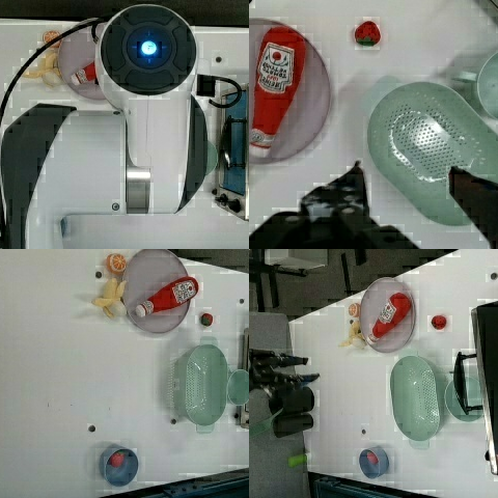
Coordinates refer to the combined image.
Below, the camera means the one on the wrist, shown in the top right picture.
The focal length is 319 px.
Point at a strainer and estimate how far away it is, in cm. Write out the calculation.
Position in the image: (434, 140)
Opposite edges: (398, 188), (474, 112)
Size in the image = √((474 - 398)² + (188 - 112)²) = 107 px
True size ≈ 17.4 cm
Depth = focal length · true size / size in the image = 319 · 17.4 / 107 = 51.9 cm
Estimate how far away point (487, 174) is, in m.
0.521
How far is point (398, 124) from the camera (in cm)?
53.8
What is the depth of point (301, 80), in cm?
56.4
